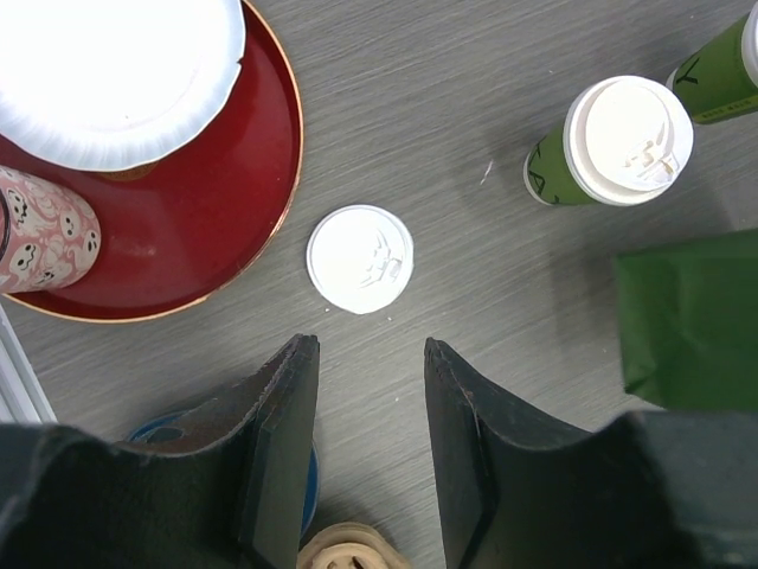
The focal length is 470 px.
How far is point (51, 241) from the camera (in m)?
0.309
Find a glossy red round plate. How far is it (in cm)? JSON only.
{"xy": [185, 225], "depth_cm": 39.0}
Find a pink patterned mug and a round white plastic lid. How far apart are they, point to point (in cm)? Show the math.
Pink patterned mug: pixel (49, 224), depth: about 30.6 cm
Round white plastic lid: pixel (361, 245), depth: about 38.4 cm
Difference in the image plane: about 20.5 cm
Depth difference = 38.4 - 30.6 = 7.8 cm
Total distance = sqrt(difference in the image plane^2 + depth difference^2) = sqrt(20.5^2 + 7.8^2) = 21.9 cm
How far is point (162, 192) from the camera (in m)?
0.388
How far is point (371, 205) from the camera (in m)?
0.412
